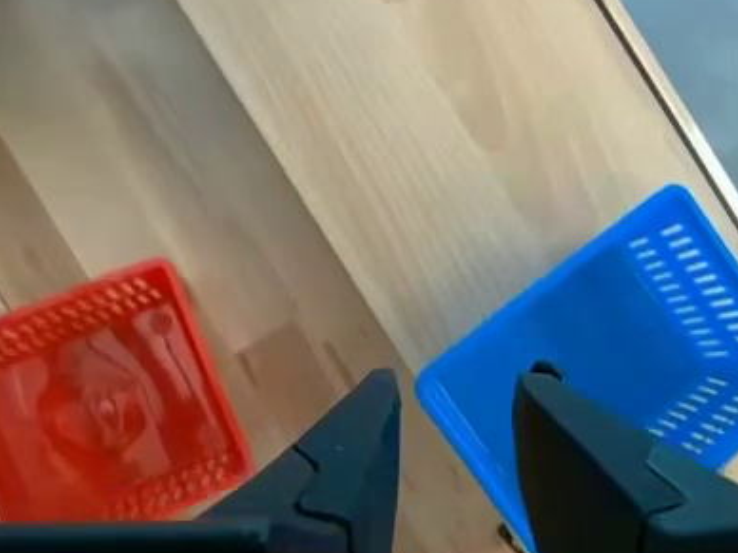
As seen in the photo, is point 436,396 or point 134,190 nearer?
point 436,396

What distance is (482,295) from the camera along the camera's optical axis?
1.050ft

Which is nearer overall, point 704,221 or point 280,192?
point 704,221

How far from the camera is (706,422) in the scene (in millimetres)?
287

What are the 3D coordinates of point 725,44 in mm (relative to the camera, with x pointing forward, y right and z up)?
(1281, 762, 495)

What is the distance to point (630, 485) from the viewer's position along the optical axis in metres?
0.064

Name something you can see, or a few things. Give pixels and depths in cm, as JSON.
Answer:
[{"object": "light wood shelf plank", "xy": [409, 75], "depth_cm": 32.5}, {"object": "blue basket", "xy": [617, 354], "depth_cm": 32.6}, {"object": "red basket", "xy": [48, 409], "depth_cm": 33.0}]

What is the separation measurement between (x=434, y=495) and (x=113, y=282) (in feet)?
0.680

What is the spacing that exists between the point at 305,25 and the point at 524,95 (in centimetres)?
12.1

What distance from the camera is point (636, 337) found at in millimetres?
327

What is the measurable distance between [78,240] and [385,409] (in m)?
0.301

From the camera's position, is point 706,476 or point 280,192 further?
point 280,192

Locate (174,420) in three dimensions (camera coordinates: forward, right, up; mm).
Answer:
(337, -105, -78)

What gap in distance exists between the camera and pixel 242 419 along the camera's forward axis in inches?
13.45

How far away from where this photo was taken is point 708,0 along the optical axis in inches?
50.63

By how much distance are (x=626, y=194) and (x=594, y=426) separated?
287 mm

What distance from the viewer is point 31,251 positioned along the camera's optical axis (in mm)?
336

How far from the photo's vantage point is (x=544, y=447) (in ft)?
0.282
